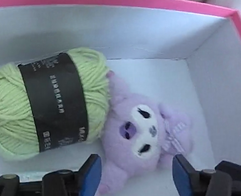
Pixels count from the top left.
Input: Could you estimate how far the purple plush toy at (x=149, y=136) is from the camera?
Output: Somewhere near 22.3 cm.
Input: Is it pixel (x=3, y=74) or pixel (x=98, y=144) that's farther from the camera?
Output: Pixel (x=98, y=144) is farther.
Input: How far does the camera sit from the green yarn ball at (x=38, y=109)?
Output: I'd estimate 17.2 cm.
